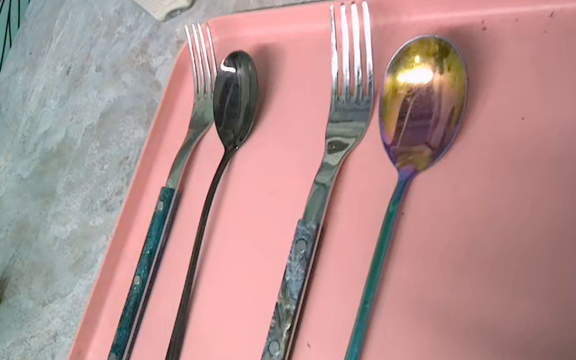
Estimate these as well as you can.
What's the camera depth reading for the spot at (304, 81) in millimeters?
251 mm
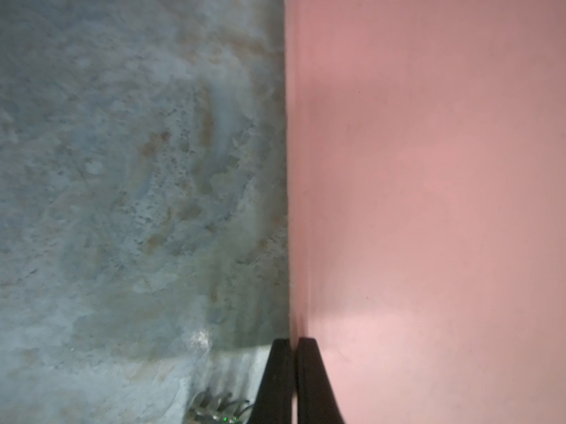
What's the camera depth reading for the spot at (380, 206) in millimeters?
89 mm
